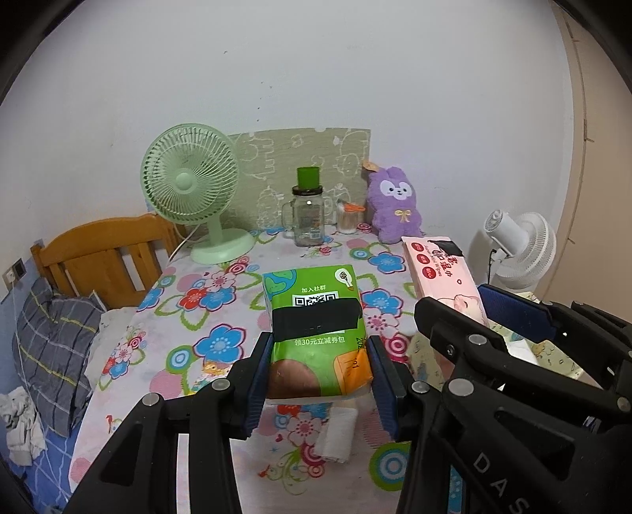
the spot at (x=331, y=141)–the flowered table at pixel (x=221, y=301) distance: 481 mm.
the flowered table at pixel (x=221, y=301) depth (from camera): 414 mm.
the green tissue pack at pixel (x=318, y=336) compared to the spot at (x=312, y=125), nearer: The green tissue pack at pixel (x=318, y=336).
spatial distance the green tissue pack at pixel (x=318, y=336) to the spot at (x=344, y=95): 640 mm.
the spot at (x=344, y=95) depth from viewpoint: 503 mm.
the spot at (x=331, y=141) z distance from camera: 575 mm.
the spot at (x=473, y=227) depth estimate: 753 mm.
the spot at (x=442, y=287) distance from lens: 121 mm.
